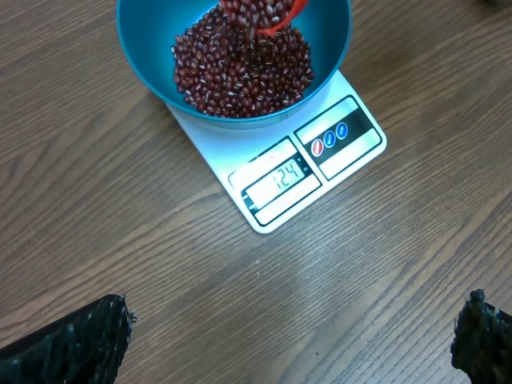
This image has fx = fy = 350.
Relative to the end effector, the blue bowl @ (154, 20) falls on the left.
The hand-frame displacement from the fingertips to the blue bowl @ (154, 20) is 11.6 cm to the left, 7.5 cm up and 23.9 cm forward.
